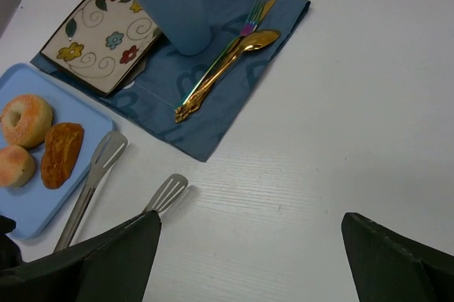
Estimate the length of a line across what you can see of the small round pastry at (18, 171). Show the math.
True size ~ 6.2 cm
Edge pixels: (18, 146), (18, 187)
Size in pixels = 187 - 146 = 41 px
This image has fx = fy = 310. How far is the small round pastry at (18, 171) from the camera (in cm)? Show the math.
Distance = focal length * true size / size in pixels = 310 * 6.2 / 41 = 46.9 cm
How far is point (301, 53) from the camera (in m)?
0.435
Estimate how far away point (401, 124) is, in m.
0.364
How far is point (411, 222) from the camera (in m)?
0.326
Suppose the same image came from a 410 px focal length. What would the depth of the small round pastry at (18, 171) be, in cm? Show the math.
Distance = focal length * true size / size in pixels = 410 * 6.2 / 41 = 62.0 cm
